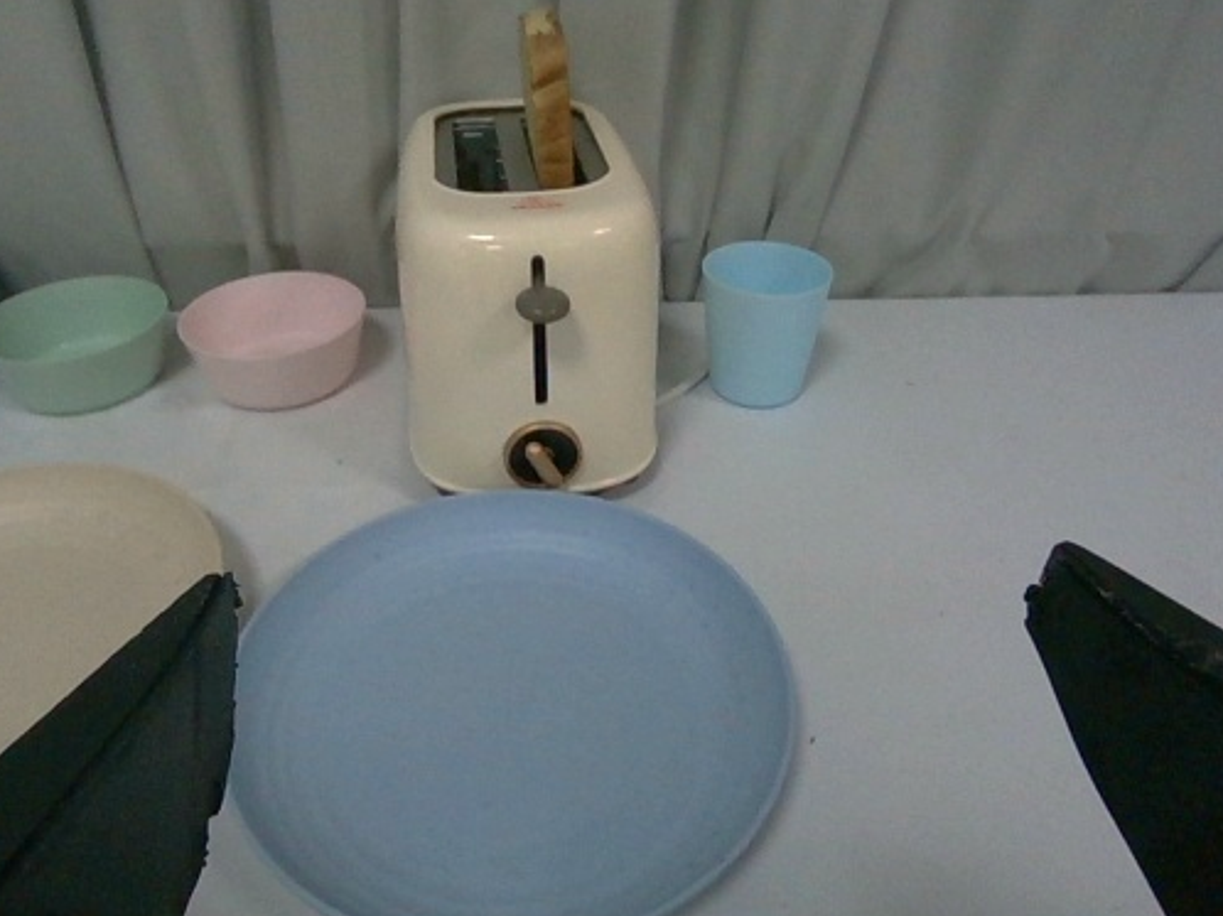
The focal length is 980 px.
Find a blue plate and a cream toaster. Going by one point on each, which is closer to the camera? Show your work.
Blue plate: at (519, 698), depth ≈ 41.3 cm
Cream toaster: at (529, 286), depth ≈ 45.7 cm
Comparison: 41.3 < 45.7
Closer: blue plate
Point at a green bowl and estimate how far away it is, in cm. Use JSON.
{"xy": [65, 322], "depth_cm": 67.7}
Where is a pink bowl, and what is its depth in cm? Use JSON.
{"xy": [256, 322], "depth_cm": 68.2}
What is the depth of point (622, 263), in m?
0.465
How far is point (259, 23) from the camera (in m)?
0.608
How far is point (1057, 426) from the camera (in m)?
0.592
